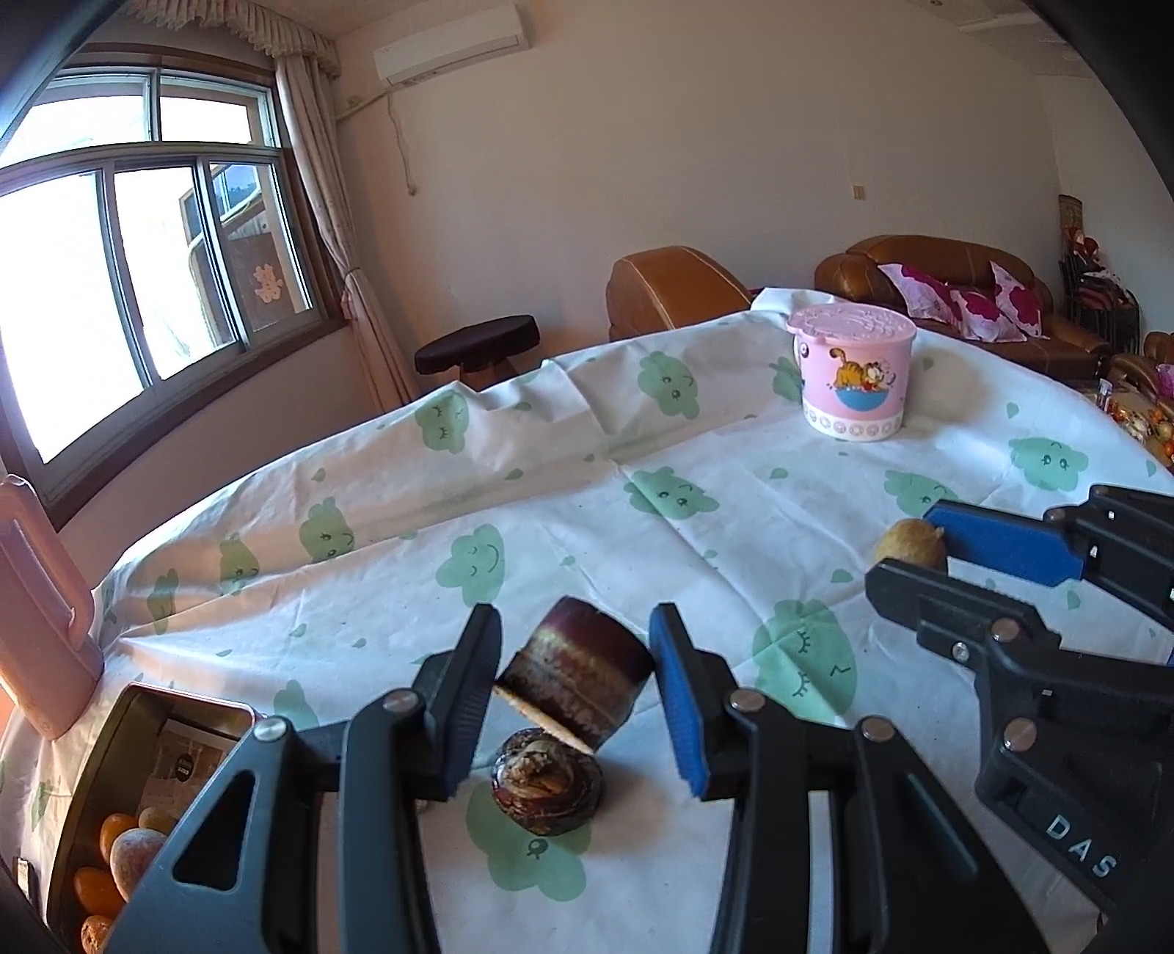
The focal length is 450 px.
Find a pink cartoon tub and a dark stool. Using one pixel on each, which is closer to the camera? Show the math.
Pink cartoon tub: pixel (853, 352), depth ~ 24.2 cm
Dark stool: pixel (478, 349), depth ~ 183.6 cm
Depths: 24.2 < 183.6
Answer: pink cartoon tub
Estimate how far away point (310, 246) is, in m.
1.646
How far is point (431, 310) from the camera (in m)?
2.206
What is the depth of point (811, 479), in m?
0.254
